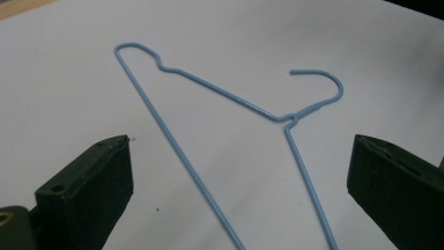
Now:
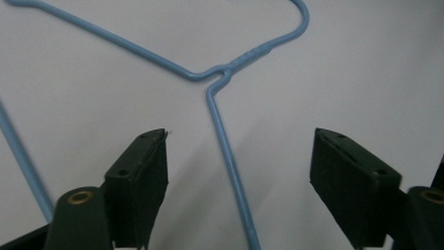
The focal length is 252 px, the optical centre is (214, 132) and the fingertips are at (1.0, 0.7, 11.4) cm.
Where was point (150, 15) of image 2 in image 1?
[246, 81]
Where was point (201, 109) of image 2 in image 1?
[282, 138]
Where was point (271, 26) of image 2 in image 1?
[319, 93]
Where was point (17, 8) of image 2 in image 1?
[166, 73]
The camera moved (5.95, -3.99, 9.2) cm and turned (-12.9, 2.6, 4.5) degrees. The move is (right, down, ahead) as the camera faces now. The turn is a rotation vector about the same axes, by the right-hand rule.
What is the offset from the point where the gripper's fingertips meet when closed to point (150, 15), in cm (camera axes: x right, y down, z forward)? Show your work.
Same point in image 1: (246, 81)
Lens distortion: small
Without the rotation = (246, 81) rotated by (12.9, -2.6, -4.5) degrees = (230, 16)
Disparity in x = 230 - 150 = 80 px
Pixels from centre = 230 - 214 = 16 px
Depth = (focal length * move right - pixels from centre * move ahead) / disparity = (252 * 5.95 - 16 * 9.2) / 80 = (1499.4 - 147.2) / 80 = 1352.2 / 80 = 16.9 cm
Right of the camera = (x - centre x) * depth / focal length = (150 - 214) * 16.9 / 252 = -4.3 cm
Down from the camera = (y - centre y) * depth / focal length = (15 - 132) * 16.9 / 252 = -7.8 cm
From the fingertips = (right, down, depth) - fingertips = (-4.3, -7.8, 16.9) - (1.0, 0.7, 11.4) = (-5.3, -8.5, 5.5) cm
If I closed now, would that point be between the fingertips? no
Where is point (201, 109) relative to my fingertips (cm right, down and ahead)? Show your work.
Same point in image 1: (282, 138)
Lens distortion: small
Without the rotation = (282, 138) rotated by (12.9, -2.6, -4.5) degrees = (269, 76)
Disparity in x = 269 - 201 = 68 px
Pixels from centre = 269 - 214 = 55 px
Depth = (focal length * move right - pixels from centre * move ahead) / disparity = (252 * 5.95 - 55 * 9.2) / 68 = (1499.4 - 506) / 68 = 993.4 / 68 = 14.6 cm
Right of the camera = (x - centre x) * depth / focal length = (201 - 214) * 14.6 / 252 = -0.8 cm
Down from the camera = (y - centre y) * depth / focal length = (109 - 132) * 14.6 / 252 = -1.3 cm
From the fingertips = (right, down, depth) - fingertips = (-0.8, -1.3, 14.6) - (1.0, 0.7, 11.4) = (-1.8, -2.0, 3.2) cm
If I closed now, would that point be between the fingertips? no
